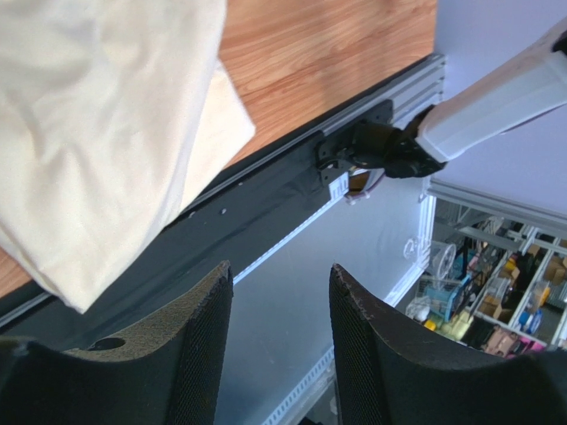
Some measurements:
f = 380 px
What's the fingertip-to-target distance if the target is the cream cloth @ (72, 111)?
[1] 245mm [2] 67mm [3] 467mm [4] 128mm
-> 1
